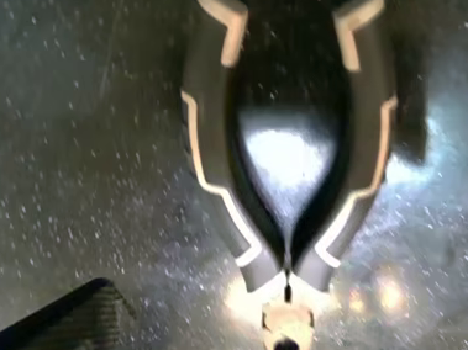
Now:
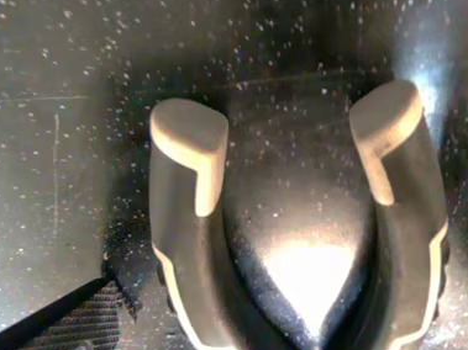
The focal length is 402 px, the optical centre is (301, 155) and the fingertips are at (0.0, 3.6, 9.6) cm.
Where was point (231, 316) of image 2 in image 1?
[230, 167]
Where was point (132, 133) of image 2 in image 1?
[175, 16]
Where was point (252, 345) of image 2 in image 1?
[242, 199]
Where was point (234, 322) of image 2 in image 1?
[231, 173]
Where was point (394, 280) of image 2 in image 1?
[355, 139]
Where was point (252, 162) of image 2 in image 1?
[260, 49]
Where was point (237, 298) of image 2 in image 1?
[234, 158]
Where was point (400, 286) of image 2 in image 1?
[359, 142]
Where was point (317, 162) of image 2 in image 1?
[308, 55]
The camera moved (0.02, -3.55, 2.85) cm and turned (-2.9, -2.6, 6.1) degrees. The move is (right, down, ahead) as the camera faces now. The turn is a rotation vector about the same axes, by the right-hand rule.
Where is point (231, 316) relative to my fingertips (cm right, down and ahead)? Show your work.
Same point in image 1: (230, 167)
Lens distortion: small
Corrected for the turn = (230, 167) rotated by (2.9, 2.6, -6.1) degrees = (249, 153)
Shift in y = 153 − 316 = -163 px
Pixels from centre = 153 − 155 = -2 px
Depth = (focal length × move down − pixels from centre × move ahead) / shift = (402 × (-3.55) − (-2) × 2.85) / (-163) = (-1427.1 − (-5.7)) / (-163) = -1421.4 / (-163) = 8.7 cm
Right of the camera = (x − centre x) × depth / focal length = (231 − 301) × 8.7 / 402 = -1.5 cm
Down from the camera = (y − centre y) × depth / focal length = (316 − 155) × 8.7 / 402 = 3.5 cm
Offset = (right, down, depth) − fingertips = (-1.5, 3.5, 8.7) − (0.0, 3.6, 9.6) = (-1.5, -0.1, -0.9) cm
Would closing now pinch that exact spot? yes
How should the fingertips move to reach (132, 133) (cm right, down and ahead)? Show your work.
Same point in image 1: (175, 16)
Lens distortion: small
Corrected for the turn = (175, 16) rotated by (2.9, 2.6, -6.1) degrees = (178, 8)
Shift in y = 8 − 133 = -125 px
Pixels from centre = 8 − 155 = -147 px
Depth = (focal length × move down − pixels from centre × move ahead) / shift = (402 × (-3.55) − (-147) × 2.85) / (-125) = (-1427.1 − (-418.95)) / (-125) = -1008.15 / (-125) = 8.1 cm
Right of the camera = (x − centre x) × depth / focal length = (132 − 301) × 8.1 / 402 = -3.4 cm
Down from the camera = (y − centre y) × depth / focal length = (133 − 155) × 8.1 / 402 = -0.4 cm
Offset = (right, down, depth) − fingertips = (-3.4, -0.4, 8.1) − (0.0, 3.6, 9.6) = (-3.4, -4.0, -1.5) cm
Would closing now pinch that exact spot? no
